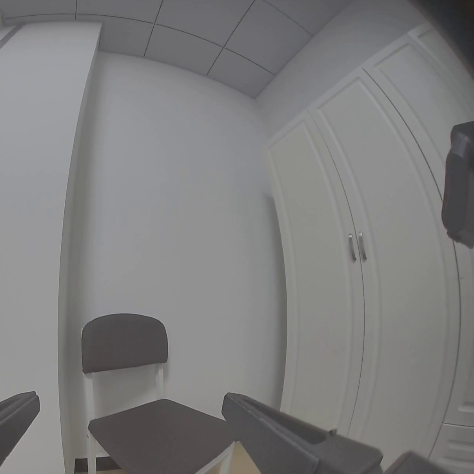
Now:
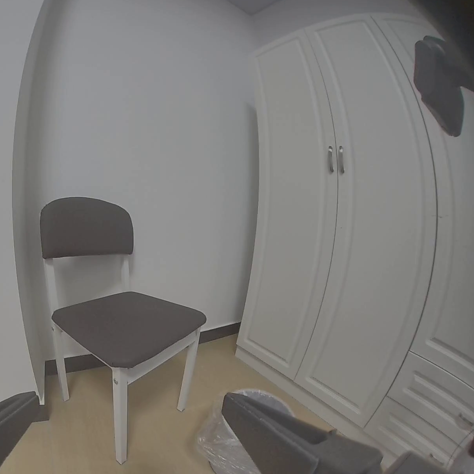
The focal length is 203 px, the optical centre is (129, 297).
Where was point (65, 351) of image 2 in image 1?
[98, 451]
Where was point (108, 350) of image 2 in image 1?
[142, 470]
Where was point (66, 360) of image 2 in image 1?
[98, 460]
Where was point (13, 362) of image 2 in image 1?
[47, 464]
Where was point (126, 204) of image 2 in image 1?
[160, 313]
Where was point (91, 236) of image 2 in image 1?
[128, 350]
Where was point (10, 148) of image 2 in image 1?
[56, 275]
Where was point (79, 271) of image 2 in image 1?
[115, 377]
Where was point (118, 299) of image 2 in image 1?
[153, 409]
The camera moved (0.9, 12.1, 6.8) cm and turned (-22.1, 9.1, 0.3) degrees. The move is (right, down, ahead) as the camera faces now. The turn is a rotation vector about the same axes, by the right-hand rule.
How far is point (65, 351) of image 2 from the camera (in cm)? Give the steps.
Same point in image 1: (98, 451)
Lens distortion: too large to triangulate
Depth ≈ 96.2 cm
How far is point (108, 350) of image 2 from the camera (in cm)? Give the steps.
Same point in image 1: (142, 470)
Lens distortion: too large to triangulate
Depth ≈ 43.9 cm
